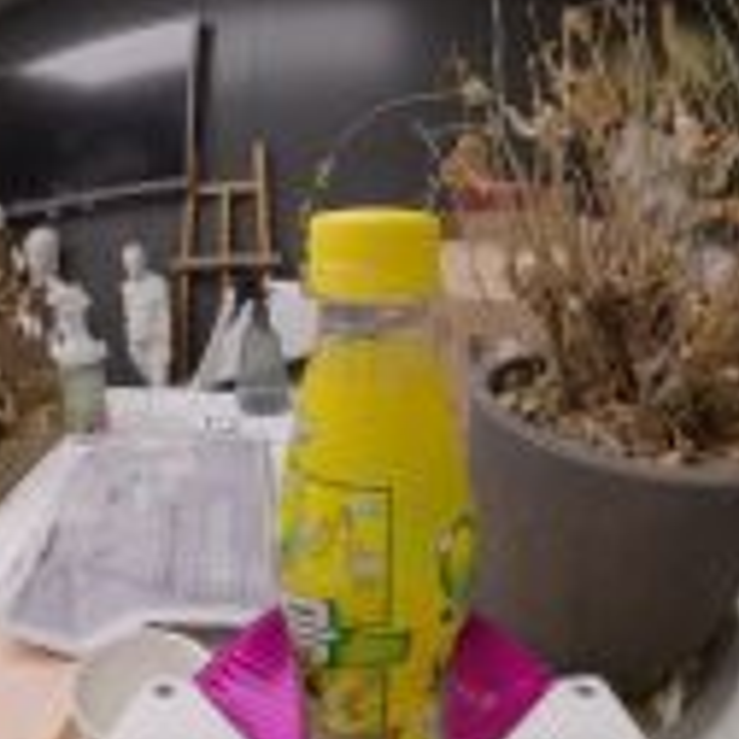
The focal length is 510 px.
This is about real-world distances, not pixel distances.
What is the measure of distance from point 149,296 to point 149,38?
1332 millimetres

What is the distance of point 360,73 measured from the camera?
2069 mm

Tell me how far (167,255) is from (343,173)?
36.71 inches

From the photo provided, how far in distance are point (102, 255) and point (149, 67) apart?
3.254 ft

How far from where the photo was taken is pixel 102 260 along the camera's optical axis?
235.5 centimetres

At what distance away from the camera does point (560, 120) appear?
9.63 inches

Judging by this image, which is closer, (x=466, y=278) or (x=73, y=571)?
(x=73, y=571)

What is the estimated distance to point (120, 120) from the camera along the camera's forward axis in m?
2.060

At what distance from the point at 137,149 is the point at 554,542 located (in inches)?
98.25

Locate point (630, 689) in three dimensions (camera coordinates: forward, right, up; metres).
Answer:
(0.252, 0.170, -0.204)

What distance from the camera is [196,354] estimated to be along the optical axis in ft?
8.144

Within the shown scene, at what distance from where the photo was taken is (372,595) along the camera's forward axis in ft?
0.348

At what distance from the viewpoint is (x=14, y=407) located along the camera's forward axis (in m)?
0.591

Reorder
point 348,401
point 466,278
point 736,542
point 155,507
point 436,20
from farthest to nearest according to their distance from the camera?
point 436,20 > point 466,278 > point 155,507 > point 736,542 > point 348,401

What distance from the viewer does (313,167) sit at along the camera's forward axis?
2.200 metres

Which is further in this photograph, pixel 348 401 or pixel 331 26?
pixel 331 26

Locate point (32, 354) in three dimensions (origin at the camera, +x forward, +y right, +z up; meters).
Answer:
(0.685, -0.534, 0.034)

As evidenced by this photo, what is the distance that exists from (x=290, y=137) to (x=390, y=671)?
2.378 meters

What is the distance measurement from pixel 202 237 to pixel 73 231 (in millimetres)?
766

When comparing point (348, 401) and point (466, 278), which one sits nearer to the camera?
point (348, 401)

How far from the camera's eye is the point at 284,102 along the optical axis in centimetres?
211.7

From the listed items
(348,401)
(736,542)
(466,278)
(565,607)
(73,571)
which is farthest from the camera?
(466,278)

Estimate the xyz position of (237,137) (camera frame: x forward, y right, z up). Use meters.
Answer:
(2.168, -0.612, 1.089)
